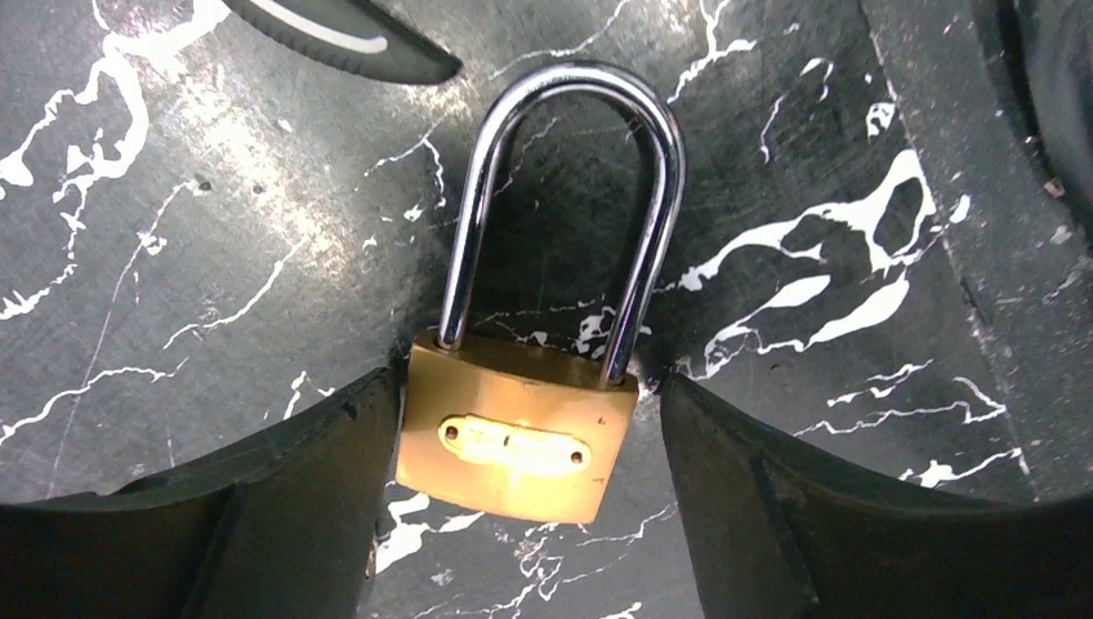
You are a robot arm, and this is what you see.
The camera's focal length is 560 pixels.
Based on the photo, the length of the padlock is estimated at 0.108 m.
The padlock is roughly 0.047 m across.
